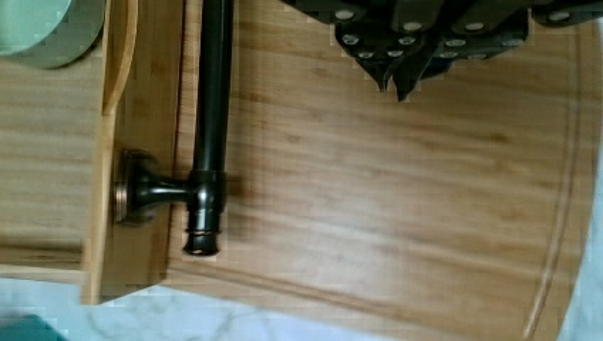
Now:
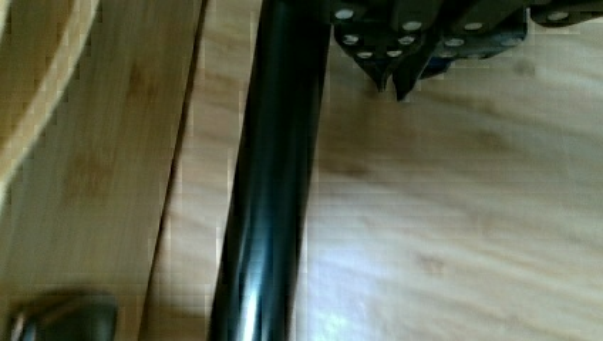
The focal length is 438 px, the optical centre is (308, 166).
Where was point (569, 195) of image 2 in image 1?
[363, 96]
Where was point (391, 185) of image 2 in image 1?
[272, 101]
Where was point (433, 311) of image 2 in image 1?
[295, 161]
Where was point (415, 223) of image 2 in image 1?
[285, 119]
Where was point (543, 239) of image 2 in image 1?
[349, 120]
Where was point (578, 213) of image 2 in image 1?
[367, 105]
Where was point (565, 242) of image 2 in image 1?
[360, 120]
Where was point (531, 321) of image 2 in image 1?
[343, 161]
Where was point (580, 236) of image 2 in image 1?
[368, 117]
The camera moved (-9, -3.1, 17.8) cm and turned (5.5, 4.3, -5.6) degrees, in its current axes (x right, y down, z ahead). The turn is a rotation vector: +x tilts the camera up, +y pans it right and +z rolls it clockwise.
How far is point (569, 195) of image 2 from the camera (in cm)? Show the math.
In image 1: (363, 96)
Lens distortion: small
With the camera's turn undone = (363, 96) rotated by (-5.5, -4.3, 5.6) degrees = (334, 143)
Shift in x = 334 - 569 = -235 px
Pixels from centre = 334 - 308 = 26 px
Depth = (focal length × move right - pixels from centre × move ahead) / shift = (438 × (-9) - 26 × 17.8) / (-235) = (-3942 - 462.8) / (-235) = -4404.8 / (-235) = 18.7 cm
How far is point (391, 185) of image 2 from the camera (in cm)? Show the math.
In image 1: (272, 101)
Lens distortion: small
With the camera's turn undone = (272, 101) rotated by (-5.5, -4.3, 5.6) degrees = (244, 138)
Shift in x = 244 - 391 = -147 px
Pixels from centre = 244 - 308 = -64 px
Depth = (focal length × move right - pixels from centre × move ahead) / shift = (438 × (-9) - (-64) × 17.8) / (-147) = (-3942 - (-1139.2)) / (-147) = -2802.8 / (-147) = 19.1 cm
